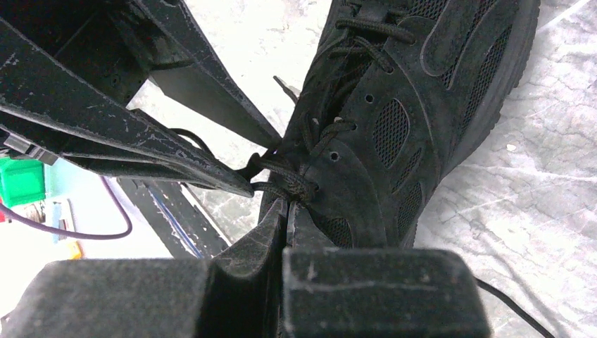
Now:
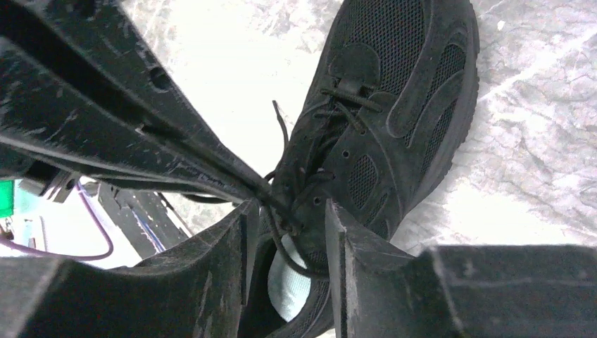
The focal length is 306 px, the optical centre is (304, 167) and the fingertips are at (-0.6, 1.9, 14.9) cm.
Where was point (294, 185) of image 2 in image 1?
[306, 139]
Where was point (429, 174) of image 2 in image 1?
[474, 125]
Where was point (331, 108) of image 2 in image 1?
[350, 44]
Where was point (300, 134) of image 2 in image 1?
[313, 81]
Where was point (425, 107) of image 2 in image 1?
[471, 34]
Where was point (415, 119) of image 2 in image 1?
[457, 51]
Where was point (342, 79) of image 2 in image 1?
[363, 6]
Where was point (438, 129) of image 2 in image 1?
[486, 66]
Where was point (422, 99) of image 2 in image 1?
[468, 24]
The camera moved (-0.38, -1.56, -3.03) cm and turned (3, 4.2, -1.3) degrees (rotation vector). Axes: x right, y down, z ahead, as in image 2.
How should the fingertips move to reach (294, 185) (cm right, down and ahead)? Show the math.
Same point in image 1: (306, 139)
Lens distortion: small
Without the rotation = (306, 139) rotated by (-3, -4.2, 1.3) degrees = (284, 155)
Shift in y = 155 − 185 = -30 px
Pixels from centre = 155 − 167 = -12 px
Depth = (focal length × move down − pixels from centre × move ahead) ÷ shift = (306 × (-1.56) − (-12) × (-3.03)) ÷ (-30) = (-477.36 − 36.36) ÷ (-30) = -513.72 ÷ (-30) = 17.1 cm
Right of the camera = (x − centre x) × depth ÷ focal length = (294 − 304) × 17.1 ÷ 306 = -0.6 cm
Down from the camera = (y − centre y) × depth ÷ focal length = (185 − 167) × 17.1 ÷ 306 = 1.0 cm
Offset = (right, down, depth) − fingertips = (-0.6, 1.0, 17.1) − (-0.6, 1.9, 14.9) = (0.0, -0.9, 2.2) cm
Would closing now pinch that exact spot? no
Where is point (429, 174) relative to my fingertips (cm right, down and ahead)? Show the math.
Same point in image 1: (474, 125)
Lens distortion: small
Without the rotation = (474, 125) rotated by (-3, -4.2, 1.3) degrees = (446, 146)
Shift in y = 146 − 174 = -28 px
Pixels from centre = 146 − 167 = -21 px
Depth = (focal length × move down − pixels from centre × move ahead) ÷ shift = (306 × (-1.56) − (-21) × (-3.03)) ÷ (-28) = (-477.36 − 63.63) ÷ (-28) = -540.99 ÷ (-28) = 19.3 cm
Right of the camera = (x − centre x) × depth ÷ focal length = (429 − 304) × 19.3 ÷ 306 = 7.9 cm
Down from the camera = (y − centre y) × depth ÷ focal length = (174 − 167) × 19.3 ÷ 306 = 0.4 cm
Offset = (right, down, depth) − fingertips = (7.9, 0.4, 19.3) − (-0.6, 1.9, 14.9) = (8.5, -1.5, 4.4) cm
Would closing now pinch that exact spot? no
